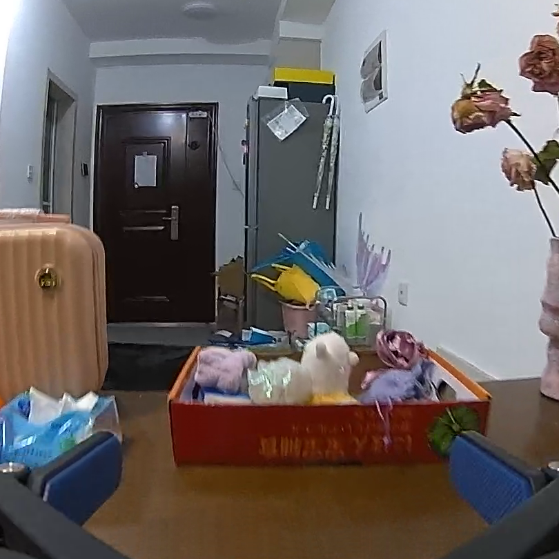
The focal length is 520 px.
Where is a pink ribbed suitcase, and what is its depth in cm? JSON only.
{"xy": [5, 303], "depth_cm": 54.1}
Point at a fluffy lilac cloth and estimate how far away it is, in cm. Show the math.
Location: (223, 366)
Edge pixels: (193, 370), (248, 372)
Size in pixels = √((248 - 193)² + (372 - 370)²) = 55 px
Real size ≈ 5.8 cm
Distance from the camera = focal length × real size / size in pixels = 520 × 5.8 / 55 = 54.8 cm
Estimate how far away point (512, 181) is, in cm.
71.6
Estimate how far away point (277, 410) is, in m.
0.488
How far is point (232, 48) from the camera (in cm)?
429.5
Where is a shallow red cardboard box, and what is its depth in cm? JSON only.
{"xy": [326, 444], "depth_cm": 49.8}
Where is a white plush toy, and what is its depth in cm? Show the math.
Location: (326, 364)
Edge pixels: (303, 368), (353, 368)
Size in pixels = 353 - 303 = 50 px
Real size ≈ 5.3 cm
Distance from the camera = focal length × real size / size in pixels = 520 × 5.3 / 50 = 55.1 cm
